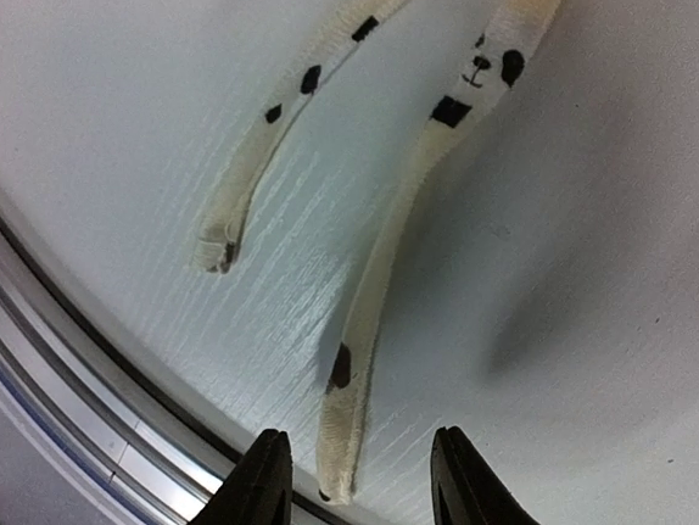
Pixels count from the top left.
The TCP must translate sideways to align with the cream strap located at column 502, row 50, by 3.1 centimeters to the right.
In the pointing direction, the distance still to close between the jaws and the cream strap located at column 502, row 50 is 3.1 centimeters.
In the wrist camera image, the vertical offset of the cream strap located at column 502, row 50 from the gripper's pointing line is 8.7 centimeters up.
